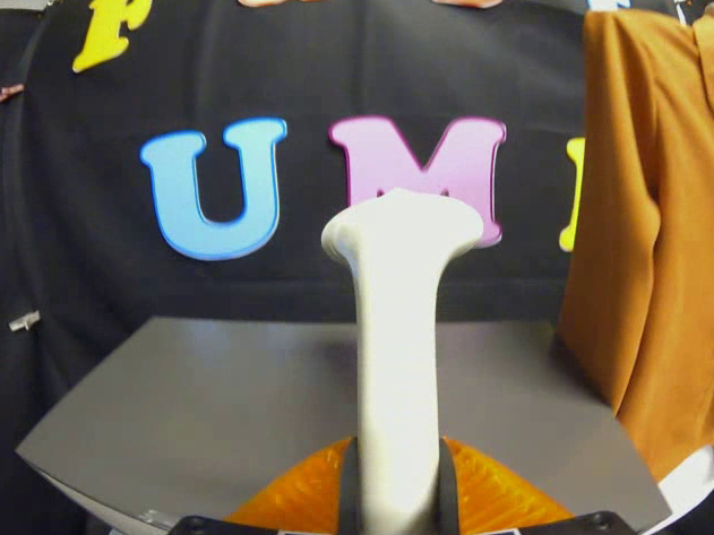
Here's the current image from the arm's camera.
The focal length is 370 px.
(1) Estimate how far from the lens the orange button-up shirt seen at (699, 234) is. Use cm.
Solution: 19.1 centimeters, roughly.
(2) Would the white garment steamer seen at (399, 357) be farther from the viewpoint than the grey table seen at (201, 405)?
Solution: no
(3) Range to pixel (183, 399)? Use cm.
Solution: Estimated at 28.4 centimeters.
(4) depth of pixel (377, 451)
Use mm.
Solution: About 112 millimeters from the camera.
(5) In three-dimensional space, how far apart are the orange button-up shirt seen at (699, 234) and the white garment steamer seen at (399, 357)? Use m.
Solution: ~0.259 meters
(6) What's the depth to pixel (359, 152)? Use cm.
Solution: Close to 70.0 centimeters.
